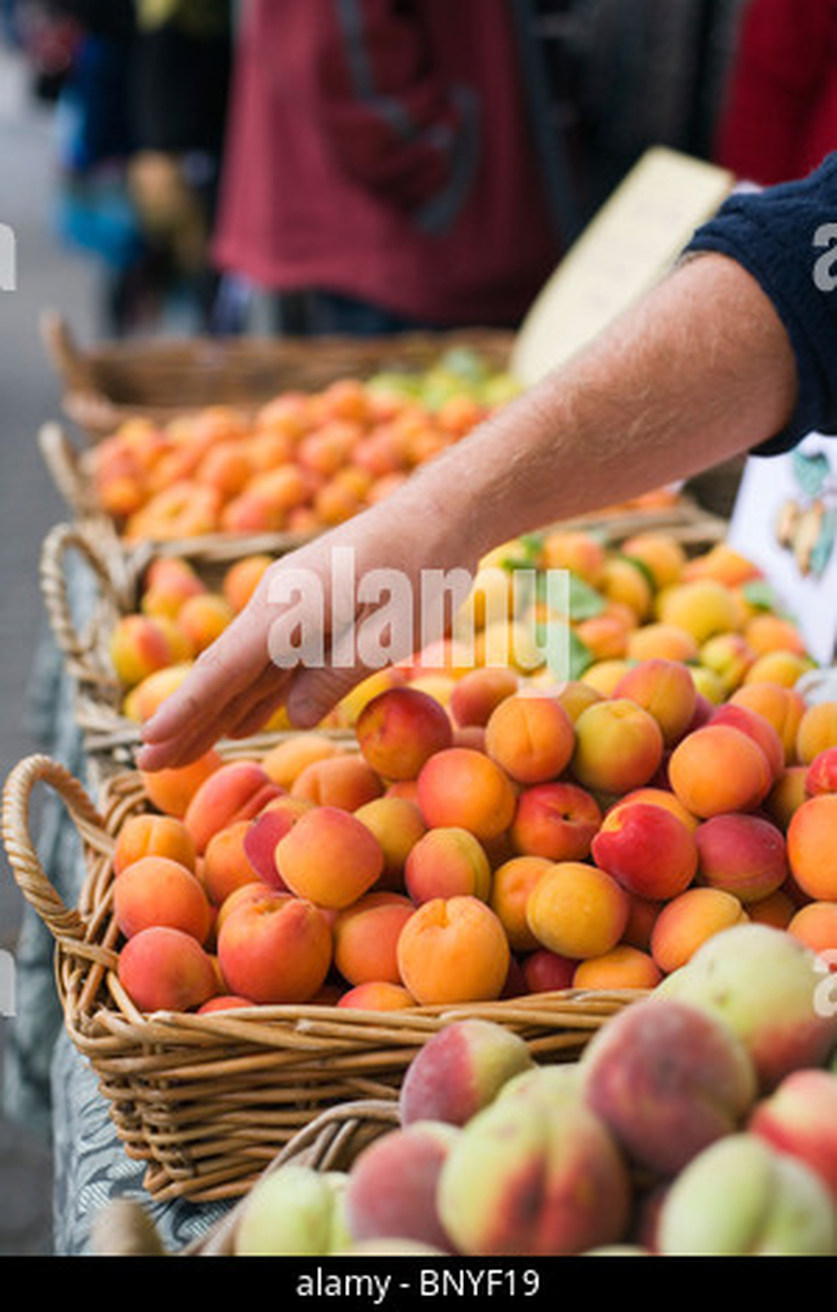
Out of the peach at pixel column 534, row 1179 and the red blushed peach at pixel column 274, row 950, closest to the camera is the peach.
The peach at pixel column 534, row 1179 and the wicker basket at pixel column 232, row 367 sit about 118.5 cm from each other.
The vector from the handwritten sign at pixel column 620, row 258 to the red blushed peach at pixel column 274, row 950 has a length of 88.9 cm.
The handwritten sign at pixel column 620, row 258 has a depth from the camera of 168.2 cm.
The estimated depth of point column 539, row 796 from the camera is 101.9 cm.
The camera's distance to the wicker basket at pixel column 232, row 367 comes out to 184.9 cm.
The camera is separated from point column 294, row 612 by 102.6 cm.
